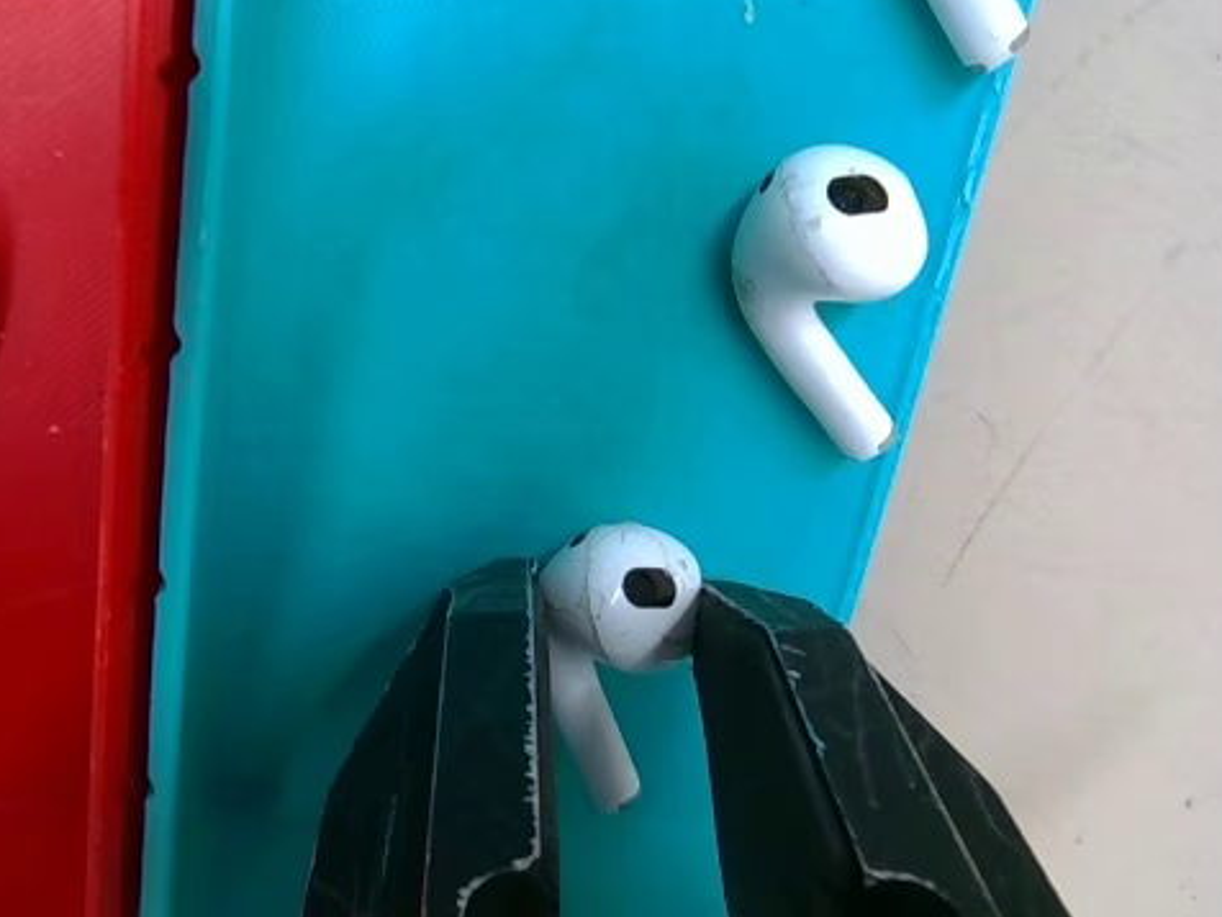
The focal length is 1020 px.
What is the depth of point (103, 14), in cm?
7.5
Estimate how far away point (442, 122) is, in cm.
8.5
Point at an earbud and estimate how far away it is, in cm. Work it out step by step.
Pixel: (830, 232)
Edges: (803, 399), (849, 147)
Apparent size = sqrt((849 - 803)^2 + (399 - 147)^2) = 256 px
True size ≈ 2.3 cm
Distance from the camera = focal length * true size / apparent size = 1020 * 2.3 / 256 = 9.2 cm
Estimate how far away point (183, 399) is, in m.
0.081
